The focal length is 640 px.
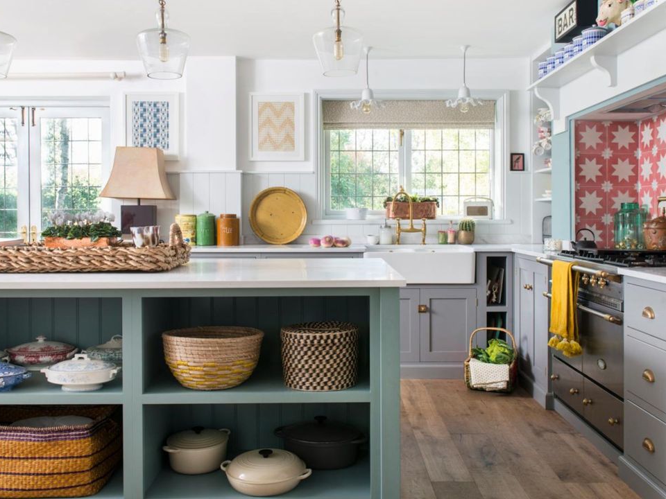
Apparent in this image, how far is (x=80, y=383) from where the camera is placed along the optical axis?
1.99m

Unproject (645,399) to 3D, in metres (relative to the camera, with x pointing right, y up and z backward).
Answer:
(1.23, -0.59, -2.55)

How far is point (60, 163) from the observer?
527cm

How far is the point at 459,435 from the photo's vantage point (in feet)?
10.9

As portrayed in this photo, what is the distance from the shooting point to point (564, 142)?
159 inches

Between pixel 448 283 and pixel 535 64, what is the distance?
76.9 inches

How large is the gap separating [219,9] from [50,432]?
2.87 metres

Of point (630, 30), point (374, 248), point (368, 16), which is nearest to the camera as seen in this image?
point (630, 30)

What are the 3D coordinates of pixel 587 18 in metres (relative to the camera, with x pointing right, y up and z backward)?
(1.46, 1.33, -3.69)

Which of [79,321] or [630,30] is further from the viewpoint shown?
[630,30]

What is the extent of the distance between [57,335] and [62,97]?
11.2 ft

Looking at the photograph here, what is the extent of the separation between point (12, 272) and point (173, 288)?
63 cm

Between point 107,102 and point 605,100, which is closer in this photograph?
point 605,100

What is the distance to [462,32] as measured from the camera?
14.8ft

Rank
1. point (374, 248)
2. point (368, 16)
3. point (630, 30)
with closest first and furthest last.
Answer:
point (630, 30)
point (368, 16)
point (374, 248)

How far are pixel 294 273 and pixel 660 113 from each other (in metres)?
2.53

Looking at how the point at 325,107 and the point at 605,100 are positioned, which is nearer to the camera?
the point at 605,100

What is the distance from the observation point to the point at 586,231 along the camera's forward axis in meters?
3.92

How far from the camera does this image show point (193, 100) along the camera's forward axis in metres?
5.00

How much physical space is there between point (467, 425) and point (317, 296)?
1534 millimetres

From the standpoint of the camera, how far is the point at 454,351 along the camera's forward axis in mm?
4587

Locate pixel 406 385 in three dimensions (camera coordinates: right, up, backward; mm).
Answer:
(504, -932, -4365)

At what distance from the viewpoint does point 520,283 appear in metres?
4.38
